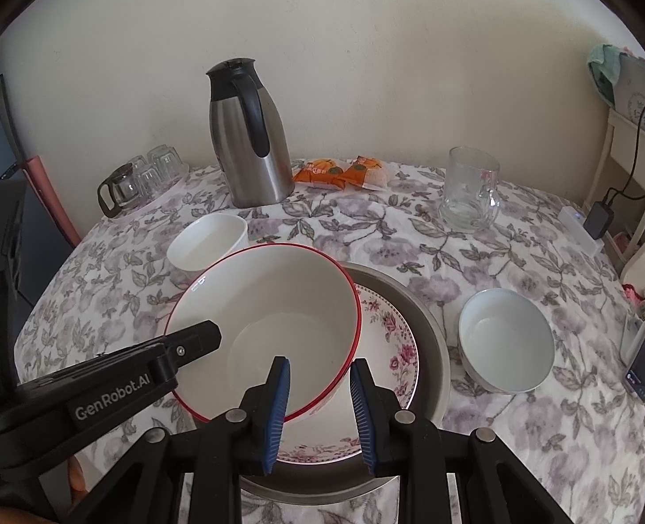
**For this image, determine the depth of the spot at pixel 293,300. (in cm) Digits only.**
18.4

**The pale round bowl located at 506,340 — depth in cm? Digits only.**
23.1

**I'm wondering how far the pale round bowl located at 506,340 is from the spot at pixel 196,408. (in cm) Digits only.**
28.7

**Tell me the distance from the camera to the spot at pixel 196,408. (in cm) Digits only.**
11.5

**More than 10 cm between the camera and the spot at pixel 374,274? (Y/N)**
Y.

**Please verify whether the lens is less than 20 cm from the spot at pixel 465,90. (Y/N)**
N.

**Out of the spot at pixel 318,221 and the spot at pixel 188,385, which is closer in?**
spot at pixel 188,385

